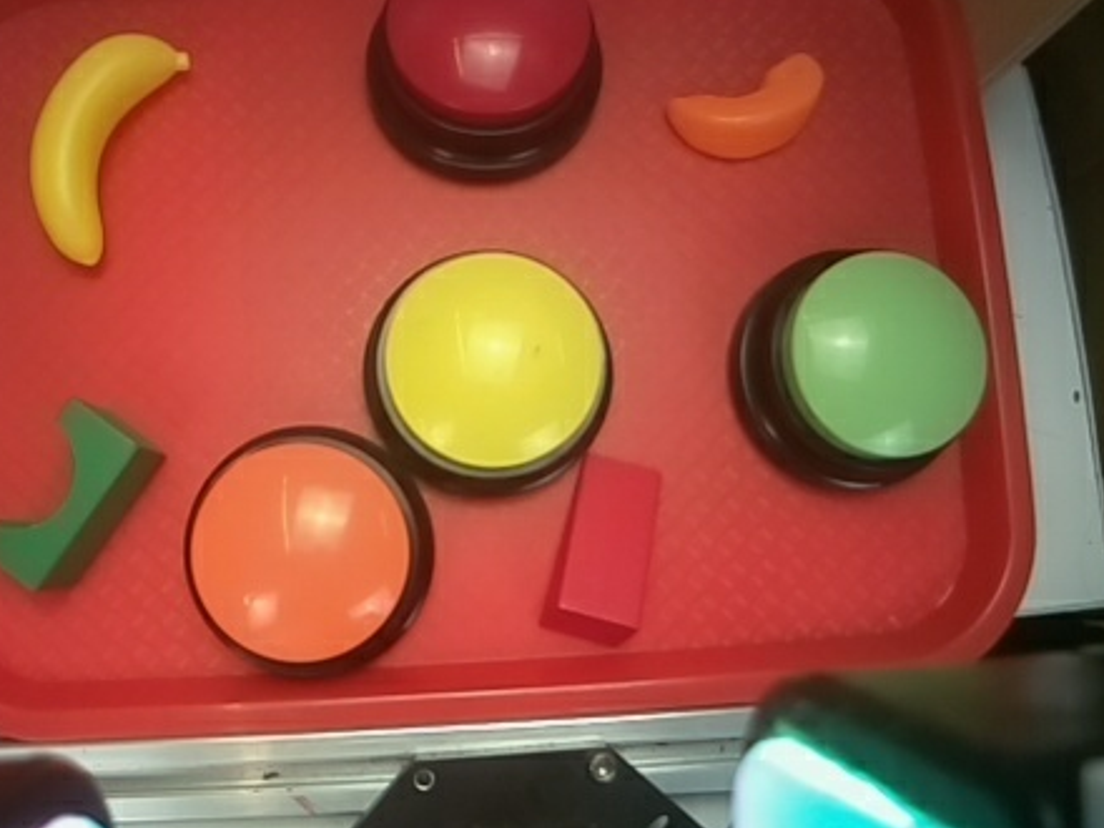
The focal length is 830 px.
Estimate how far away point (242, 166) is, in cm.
30.7
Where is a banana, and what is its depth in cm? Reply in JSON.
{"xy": [119, 71], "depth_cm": 28.9}
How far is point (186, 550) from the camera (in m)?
0.267
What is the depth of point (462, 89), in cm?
27.9
